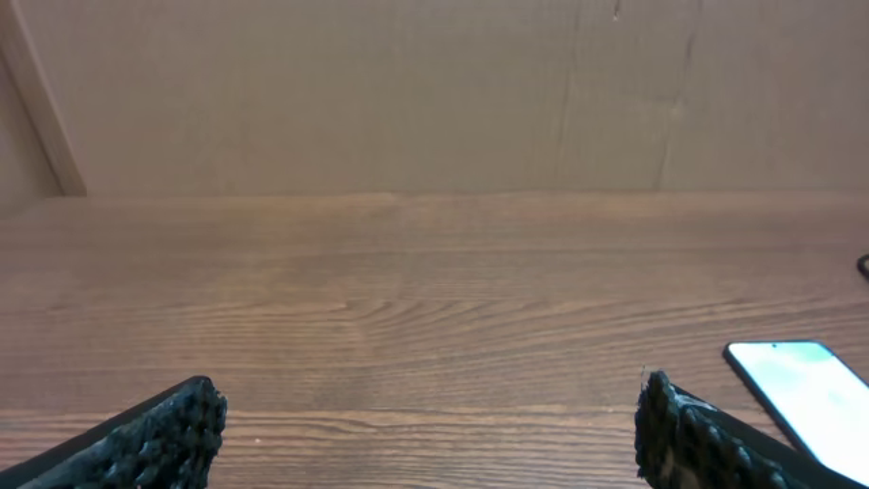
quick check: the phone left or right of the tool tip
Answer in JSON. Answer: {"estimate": "right"}
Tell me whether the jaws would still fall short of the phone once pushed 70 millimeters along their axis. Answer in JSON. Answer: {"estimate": true}
